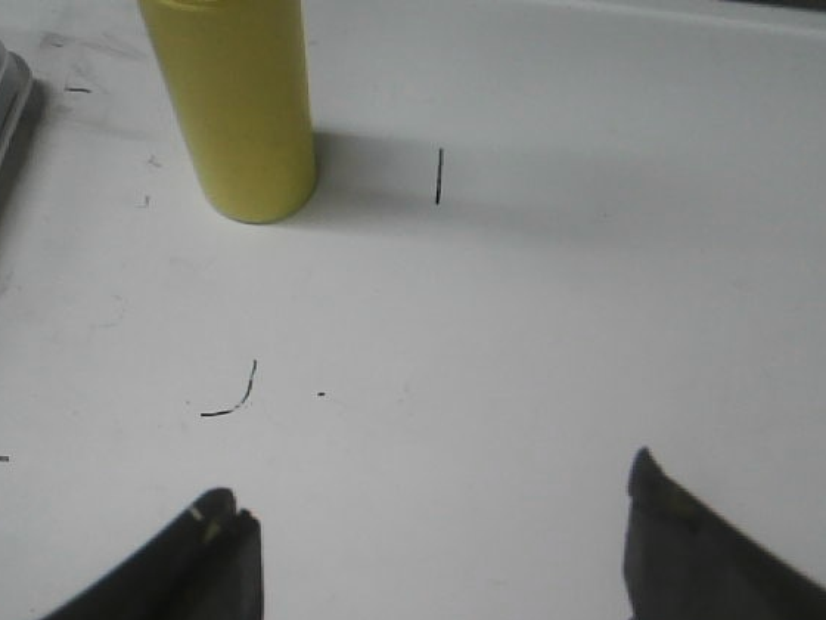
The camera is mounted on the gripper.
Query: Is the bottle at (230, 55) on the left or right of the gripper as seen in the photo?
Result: left
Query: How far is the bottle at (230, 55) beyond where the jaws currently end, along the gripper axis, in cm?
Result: 20.6 cm
